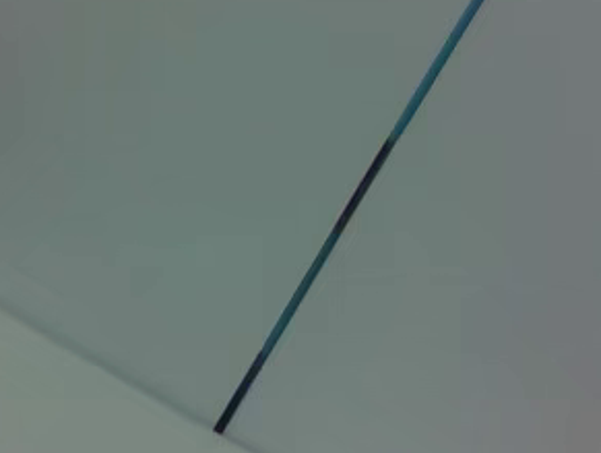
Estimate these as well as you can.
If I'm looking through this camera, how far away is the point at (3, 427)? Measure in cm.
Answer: 45.7 centimeters
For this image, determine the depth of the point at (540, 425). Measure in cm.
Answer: 53.0 centimeters
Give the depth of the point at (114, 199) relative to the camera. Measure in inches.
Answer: 20.4 inches
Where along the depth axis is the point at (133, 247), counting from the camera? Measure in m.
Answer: 0.523 meters
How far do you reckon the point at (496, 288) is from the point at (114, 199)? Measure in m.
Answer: 0.160 meters
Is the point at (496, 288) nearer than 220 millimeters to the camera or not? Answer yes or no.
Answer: no
